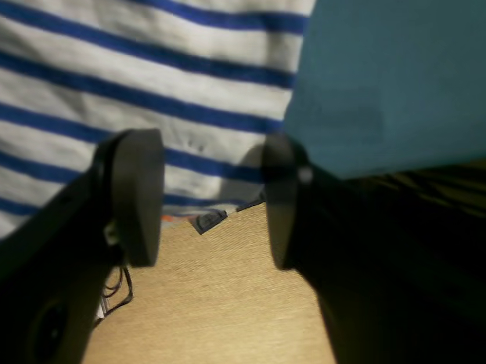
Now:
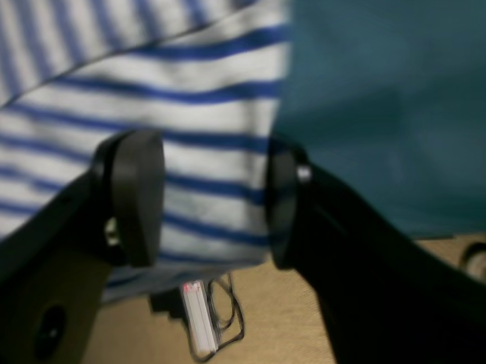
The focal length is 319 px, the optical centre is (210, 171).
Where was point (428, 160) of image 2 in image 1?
[384, 107]
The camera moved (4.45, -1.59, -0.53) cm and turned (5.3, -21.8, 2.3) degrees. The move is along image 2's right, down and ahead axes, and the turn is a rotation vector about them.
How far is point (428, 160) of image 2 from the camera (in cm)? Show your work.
Same point in image 1: (384, 107)
Lens distortion: small
Corrected for the turn = (384, 107) rotated by (-5.3, 21.8, -2.3) degrees = (586, 108)
Shift in x = 586 - 428 = 158 px
Pixels from centre = 586 - 210 = 376 px
Depth = (focal length * move right - pixels from centre * move ahead) / shift = (319 * 4.45 - 376 * (-0.53)) / 158 = (1419.55 - (-199.28)) / 158 = 1618.83 / 158 = 10.2 cm
